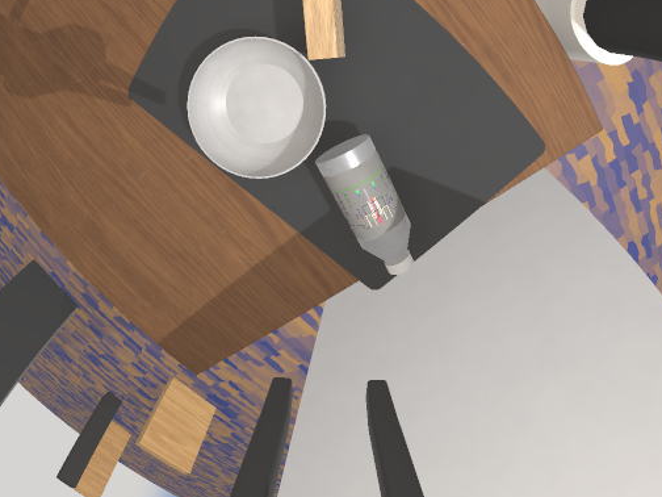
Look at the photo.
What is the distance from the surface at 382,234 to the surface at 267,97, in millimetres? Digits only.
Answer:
180
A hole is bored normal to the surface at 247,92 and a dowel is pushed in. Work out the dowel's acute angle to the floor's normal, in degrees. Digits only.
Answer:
0
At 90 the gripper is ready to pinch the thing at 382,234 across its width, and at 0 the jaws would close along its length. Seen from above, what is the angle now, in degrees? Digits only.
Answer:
61
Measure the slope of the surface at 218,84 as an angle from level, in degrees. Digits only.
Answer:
38
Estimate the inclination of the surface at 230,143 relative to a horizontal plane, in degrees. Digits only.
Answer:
41
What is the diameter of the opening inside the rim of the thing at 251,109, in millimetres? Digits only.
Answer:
136
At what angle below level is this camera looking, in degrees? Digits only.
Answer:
58
